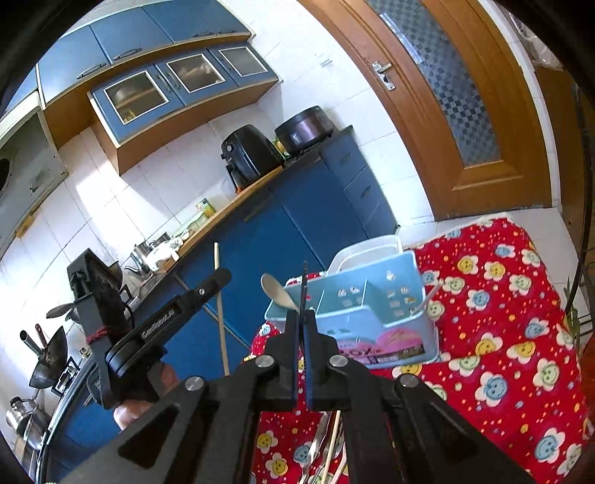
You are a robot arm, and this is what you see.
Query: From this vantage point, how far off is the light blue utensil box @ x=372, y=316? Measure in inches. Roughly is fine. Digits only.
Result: 8
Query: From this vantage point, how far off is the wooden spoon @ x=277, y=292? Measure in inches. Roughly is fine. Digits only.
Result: 12
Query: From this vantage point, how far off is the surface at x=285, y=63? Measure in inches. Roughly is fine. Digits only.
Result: 42
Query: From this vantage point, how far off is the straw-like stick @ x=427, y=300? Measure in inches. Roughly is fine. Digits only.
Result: 8
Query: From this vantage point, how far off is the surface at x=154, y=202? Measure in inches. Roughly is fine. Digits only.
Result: 39
